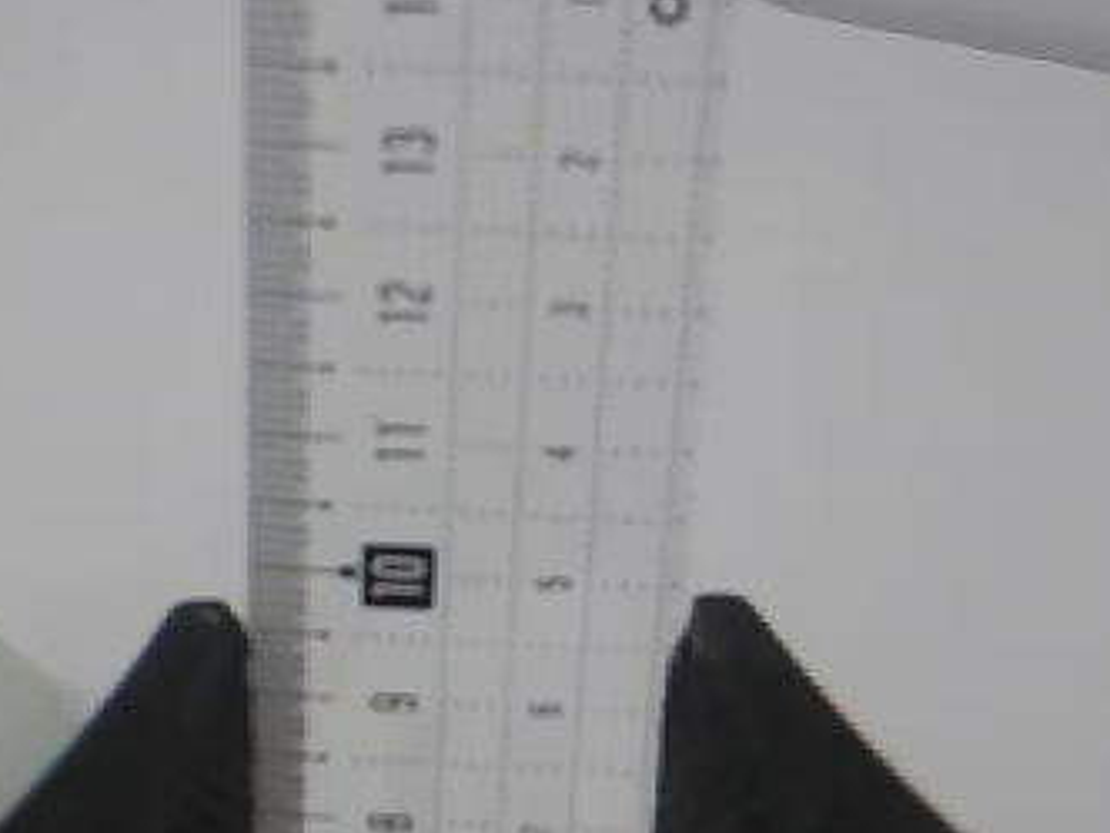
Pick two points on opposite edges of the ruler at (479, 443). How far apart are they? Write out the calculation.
Real size ≈ 2.9 cm
Endpoints: (252, 443), (693, 443)
Size in pixels = 693 - 252 = 441 px
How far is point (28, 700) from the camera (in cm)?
30.7
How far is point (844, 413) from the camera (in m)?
0.490
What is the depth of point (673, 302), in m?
0.104
